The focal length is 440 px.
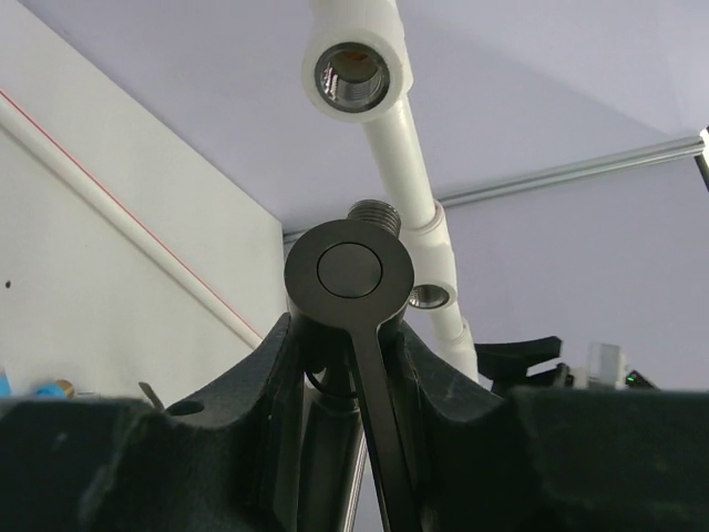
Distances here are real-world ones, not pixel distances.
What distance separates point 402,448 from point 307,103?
67.3 centimetres

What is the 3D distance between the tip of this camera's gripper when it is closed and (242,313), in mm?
689

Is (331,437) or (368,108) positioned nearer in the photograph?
(331,437)

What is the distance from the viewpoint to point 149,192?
2.026 feet

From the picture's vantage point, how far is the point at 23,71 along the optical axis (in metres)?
0.458

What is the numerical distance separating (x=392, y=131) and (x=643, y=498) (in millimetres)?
188

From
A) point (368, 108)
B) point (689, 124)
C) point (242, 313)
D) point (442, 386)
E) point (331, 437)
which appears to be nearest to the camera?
point (442, 386)

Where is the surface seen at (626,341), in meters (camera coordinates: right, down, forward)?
(0.535, 0.145, 0.851)

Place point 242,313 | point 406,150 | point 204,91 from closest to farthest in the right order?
1. point 406,150
2. point 204,91
3. point 242,313

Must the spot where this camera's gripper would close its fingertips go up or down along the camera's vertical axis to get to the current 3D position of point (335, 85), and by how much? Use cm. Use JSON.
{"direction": "up", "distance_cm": 8.7}

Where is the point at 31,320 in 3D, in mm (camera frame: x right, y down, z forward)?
(-312, 50, 414)

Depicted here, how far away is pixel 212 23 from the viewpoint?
1.729 feet

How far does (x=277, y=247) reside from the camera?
1.026 meters

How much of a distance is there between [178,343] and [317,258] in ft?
1.860

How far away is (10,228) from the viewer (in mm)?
411

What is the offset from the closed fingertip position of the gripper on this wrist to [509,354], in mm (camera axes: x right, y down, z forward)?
(162, 70, 299)

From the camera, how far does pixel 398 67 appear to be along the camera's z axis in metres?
0.156

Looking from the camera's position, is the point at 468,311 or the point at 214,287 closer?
the point at 214,287

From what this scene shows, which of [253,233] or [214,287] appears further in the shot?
[253,233]

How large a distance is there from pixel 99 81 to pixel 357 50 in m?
0.556

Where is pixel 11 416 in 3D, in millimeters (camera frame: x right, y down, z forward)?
(-26, 11, 33)

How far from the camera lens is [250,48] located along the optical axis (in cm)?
56.9

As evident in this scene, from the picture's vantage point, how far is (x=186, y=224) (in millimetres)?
689

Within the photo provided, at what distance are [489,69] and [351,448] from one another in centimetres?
67.2

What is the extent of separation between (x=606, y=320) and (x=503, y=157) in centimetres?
39.0

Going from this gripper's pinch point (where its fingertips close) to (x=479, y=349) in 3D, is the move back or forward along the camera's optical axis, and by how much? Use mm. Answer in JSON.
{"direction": "forward", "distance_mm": 318}

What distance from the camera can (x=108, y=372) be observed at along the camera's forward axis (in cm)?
48.7
